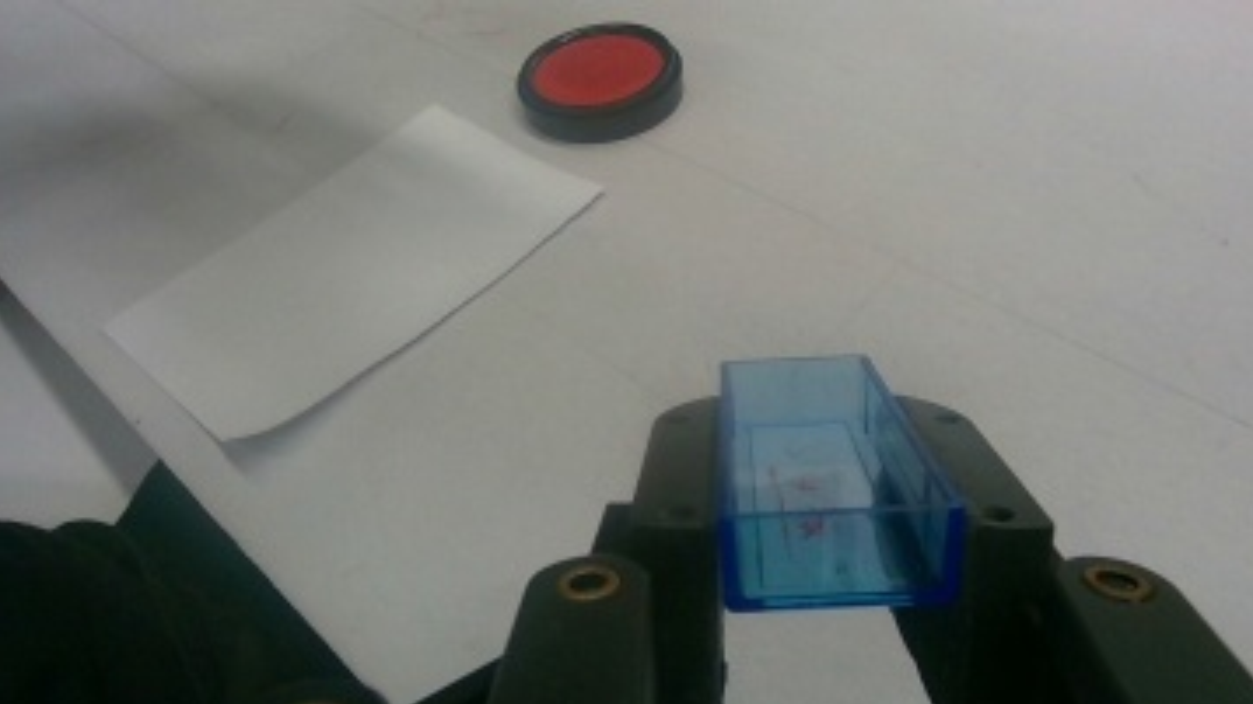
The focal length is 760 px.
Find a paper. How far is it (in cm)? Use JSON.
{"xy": [327, 288], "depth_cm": 26.5}
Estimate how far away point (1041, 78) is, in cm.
31.3
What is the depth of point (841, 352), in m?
0.23
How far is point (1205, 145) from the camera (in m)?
0.28
